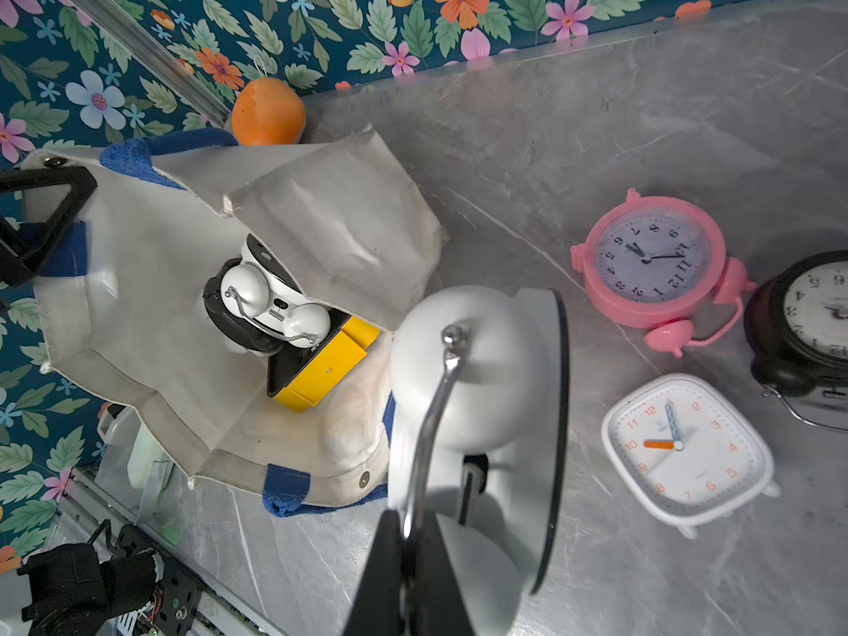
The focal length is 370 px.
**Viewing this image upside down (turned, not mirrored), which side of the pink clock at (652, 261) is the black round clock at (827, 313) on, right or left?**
left

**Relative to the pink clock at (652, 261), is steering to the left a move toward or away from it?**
away from

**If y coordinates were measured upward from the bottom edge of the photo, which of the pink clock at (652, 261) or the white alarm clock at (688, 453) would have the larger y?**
the pink clock

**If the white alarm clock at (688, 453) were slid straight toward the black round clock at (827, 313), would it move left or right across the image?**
right

